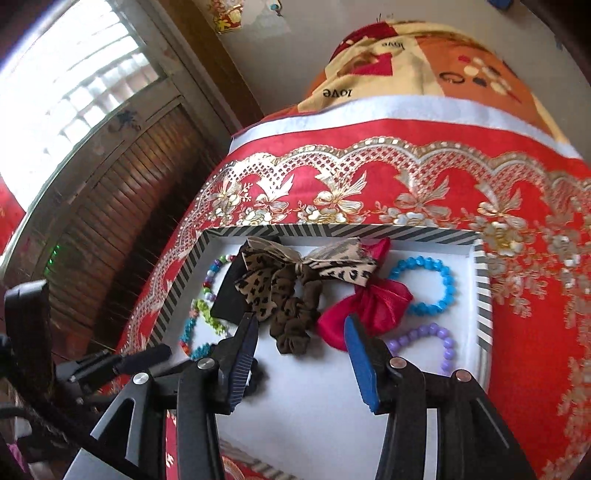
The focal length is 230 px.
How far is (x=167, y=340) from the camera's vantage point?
244 millimetres

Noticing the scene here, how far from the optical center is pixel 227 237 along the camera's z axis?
29.9cm

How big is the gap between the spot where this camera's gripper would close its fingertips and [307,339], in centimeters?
5.8

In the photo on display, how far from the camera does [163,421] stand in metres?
0.055

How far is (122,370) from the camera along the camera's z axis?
138 mm

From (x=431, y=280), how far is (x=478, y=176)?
0.162 meters

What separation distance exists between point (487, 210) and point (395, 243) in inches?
5.24

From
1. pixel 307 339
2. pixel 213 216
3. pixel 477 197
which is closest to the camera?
pixel 307 339

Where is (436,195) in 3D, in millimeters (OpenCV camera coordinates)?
(165, -79, 228)

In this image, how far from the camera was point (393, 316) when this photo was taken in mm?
155

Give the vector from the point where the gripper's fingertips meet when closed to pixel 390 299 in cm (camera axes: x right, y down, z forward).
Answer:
(6.9, -0.8, 3.1)

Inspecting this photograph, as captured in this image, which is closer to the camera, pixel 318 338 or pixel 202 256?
pixel 318 338

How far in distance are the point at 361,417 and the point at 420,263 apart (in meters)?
0.143

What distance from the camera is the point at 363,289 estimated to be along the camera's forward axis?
0.181m

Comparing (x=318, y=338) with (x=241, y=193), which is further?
(x=241, y=193)

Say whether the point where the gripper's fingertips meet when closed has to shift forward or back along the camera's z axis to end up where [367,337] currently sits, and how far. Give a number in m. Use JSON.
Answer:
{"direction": "back", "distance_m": 0.035}

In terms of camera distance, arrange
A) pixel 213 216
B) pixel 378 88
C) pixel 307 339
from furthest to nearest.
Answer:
pixel 213 216 > pixel 378 88 > pixel 307 339

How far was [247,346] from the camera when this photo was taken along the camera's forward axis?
0.096 m

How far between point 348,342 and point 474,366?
11.2 centimetres

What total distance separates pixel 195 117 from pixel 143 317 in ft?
1.785

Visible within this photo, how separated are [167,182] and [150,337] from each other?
1.410ft

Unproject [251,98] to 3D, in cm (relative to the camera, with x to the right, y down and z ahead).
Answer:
(-15.7, -55.6, 61.5)

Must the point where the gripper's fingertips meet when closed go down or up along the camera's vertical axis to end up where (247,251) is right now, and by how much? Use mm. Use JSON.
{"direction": "up", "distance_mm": 46}

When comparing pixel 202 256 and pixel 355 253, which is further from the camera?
pixel 202 256

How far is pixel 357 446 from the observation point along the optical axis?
5.14 inches

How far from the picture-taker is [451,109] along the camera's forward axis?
0.693ft

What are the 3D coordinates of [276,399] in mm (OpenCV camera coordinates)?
(-19, 123, 177)
